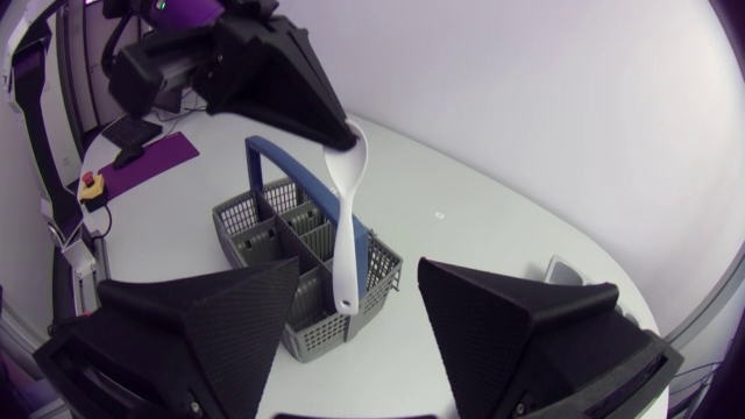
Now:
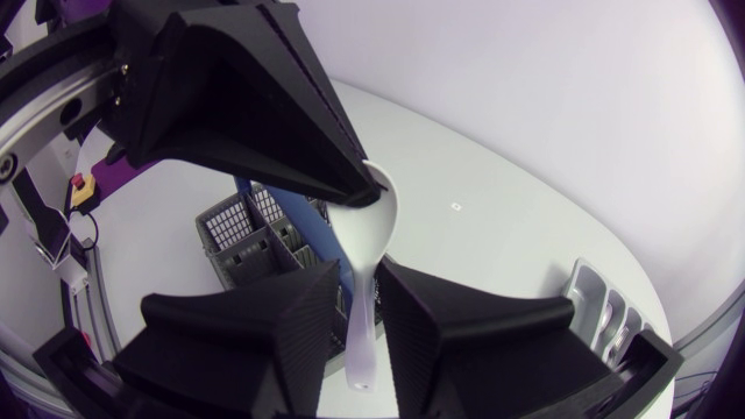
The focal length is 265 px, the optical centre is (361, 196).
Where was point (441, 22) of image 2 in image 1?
[429, 52]
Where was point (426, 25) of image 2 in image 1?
[416, 55]
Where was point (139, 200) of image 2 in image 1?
[149, 201]
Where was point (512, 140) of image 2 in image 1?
[493, 158]
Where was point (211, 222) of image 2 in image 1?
[225, 214]
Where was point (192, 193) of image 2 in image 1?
[201, 197]
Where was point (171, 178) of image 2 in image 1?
[181, 183]
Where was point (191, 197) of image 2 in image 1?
[200, 200]
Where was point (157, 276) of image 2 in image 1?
[166, 266]
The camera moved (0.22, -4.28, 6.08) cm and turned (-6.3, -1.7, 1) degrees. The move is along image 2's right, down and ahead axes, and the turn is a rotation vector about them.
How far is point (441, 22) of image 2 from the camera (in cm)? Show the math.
In image 1: (429, 52)
Lens distortion: too large to triangulate
Estimated depth ≈ 54.9 cm
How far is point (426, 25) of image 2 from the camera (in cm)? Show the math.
In image 1: (416, 55)
Lens distortion: too large to triangulate
Estimated depth ≈ 58.0 cm
